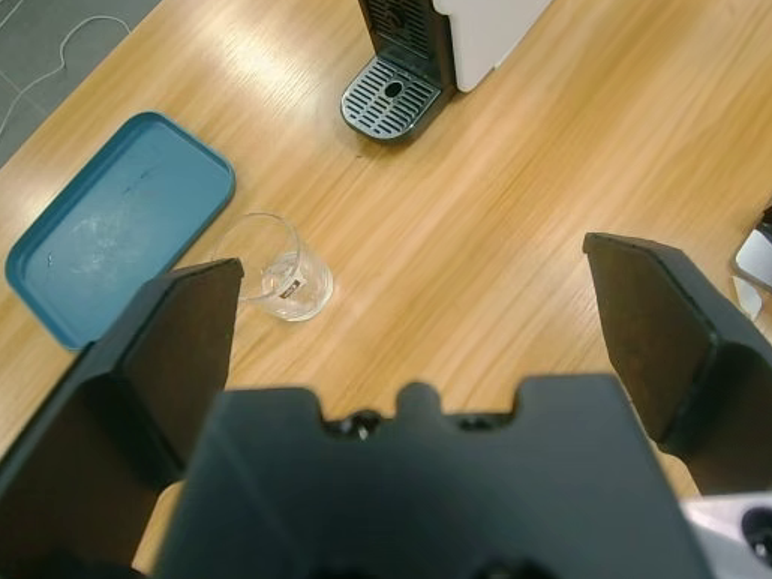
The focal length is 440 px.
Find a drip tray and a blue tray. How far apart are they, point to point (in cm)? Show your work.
Drip tray: at (386, 101), depth ≈ 42.6 cm
Blue tray: at (153, 188), depth ≈ 47.0 cm
Difference in the image plane ≈ 25.9 cm
Depth difference = 47.0 - 42.6 = 4.4 cm
Straight-line distance = sqrt(difference in the image plane^2 + depth difference^2) = sqrt(25.9^2 + 4.4^2) = 26.3 cm
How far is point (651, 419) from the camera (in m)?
0.090
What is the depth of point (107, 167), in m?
0.488
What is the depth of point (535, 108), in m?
0.424
